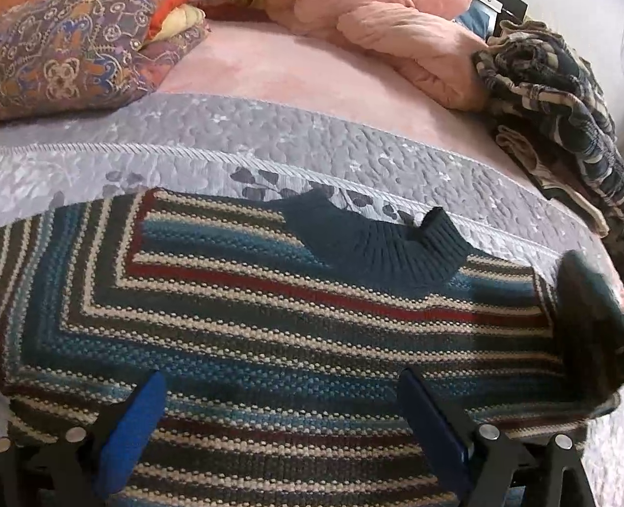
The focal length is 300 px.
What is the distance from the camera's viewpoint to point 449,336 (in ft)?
0.731

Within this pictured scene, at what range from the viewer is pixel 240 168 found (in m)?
0.287

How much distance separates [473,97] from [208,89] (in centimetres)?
53.2

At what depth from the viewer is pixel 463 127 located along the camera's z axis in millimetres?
530

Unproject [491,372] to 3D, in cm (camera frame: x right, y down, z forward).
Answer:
(15.8, 9.7, 21.3)

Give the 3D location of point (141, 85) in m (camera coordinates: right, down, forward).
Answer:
(-0.227, -0.243, 0.323)

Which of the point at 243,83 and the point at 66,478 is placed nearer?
the point at 66,478

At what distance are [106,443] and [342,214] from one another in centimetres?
24.6

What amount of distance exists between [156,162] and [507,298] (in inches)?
15.12

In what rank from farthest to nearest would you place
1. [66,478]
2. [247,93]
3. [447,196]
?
[247,93], [447,196], [66,478]

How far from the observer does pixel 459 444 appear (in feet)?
0.215

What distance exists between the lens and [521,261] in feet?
1.067

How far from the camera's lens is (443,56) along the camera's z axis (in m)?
0.483

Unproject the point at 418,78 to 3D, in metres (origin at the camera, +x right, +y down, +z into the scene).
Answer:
(0.247, -0.399, 0.573)

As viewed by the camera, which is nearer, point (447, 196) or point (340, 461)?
point (340, 461)

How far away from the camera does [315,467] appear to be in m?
0.144

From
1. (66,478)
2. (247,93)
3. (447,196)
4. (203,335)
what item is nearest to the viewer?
(66,478)

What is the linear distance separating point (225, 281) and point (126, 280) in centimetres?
7.3

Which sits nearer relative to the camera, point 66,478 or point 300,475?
point 66,478

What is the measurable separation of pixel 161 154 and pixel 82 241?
5.17 inches

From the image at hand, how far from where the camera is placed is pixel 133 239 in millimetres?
203

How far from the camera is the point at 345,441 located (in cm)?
15.9

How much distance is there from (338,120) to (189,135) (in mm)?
204
